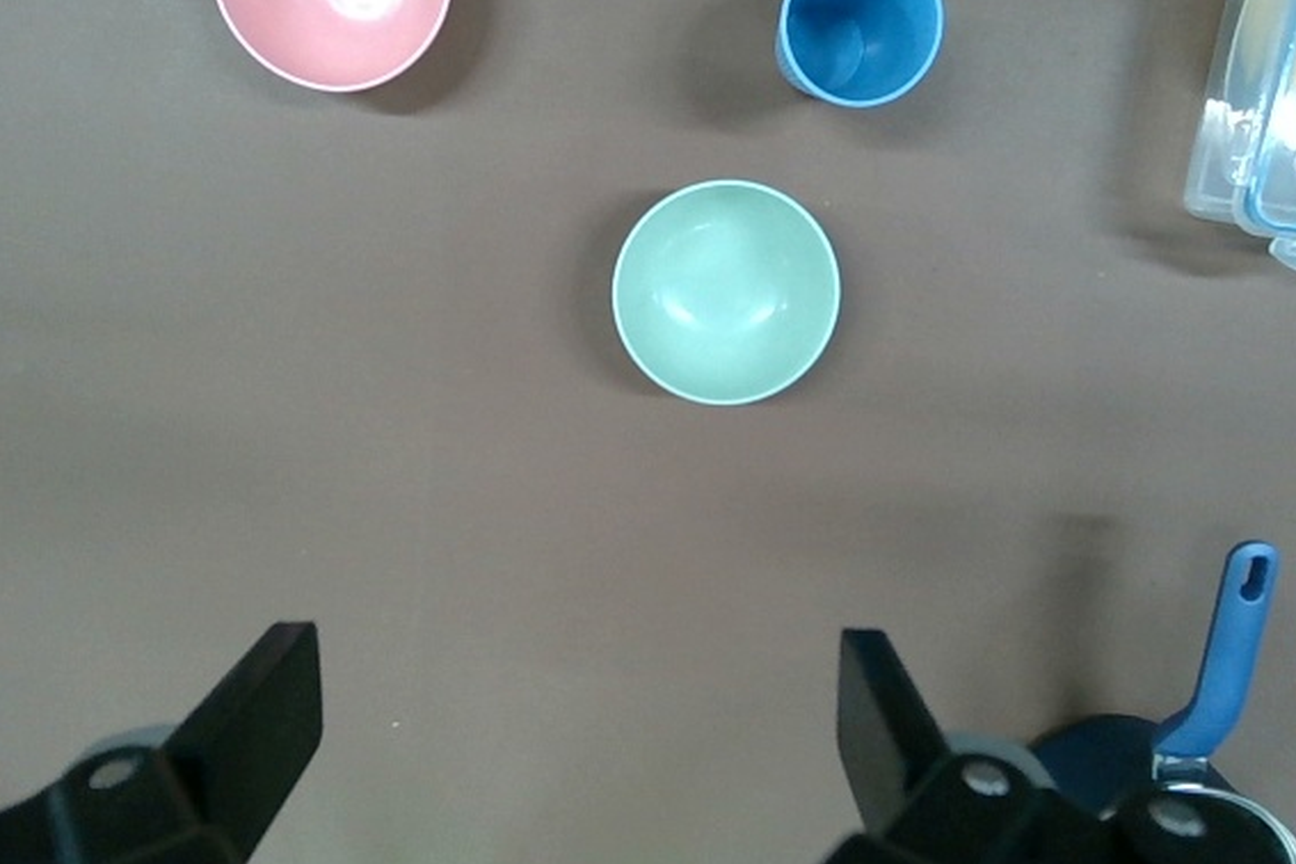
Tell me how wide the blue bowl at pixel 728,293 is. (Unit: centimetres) About 14 cm.
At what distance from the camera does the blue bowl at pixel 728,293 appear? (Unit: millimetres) Close to 573 mm.
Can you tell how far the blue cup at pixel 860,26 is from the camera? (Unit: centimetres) Estimated at 54 cm.
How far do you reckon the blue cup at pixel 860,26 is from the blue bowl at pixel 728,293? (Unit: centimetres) It comes to 18 cm.
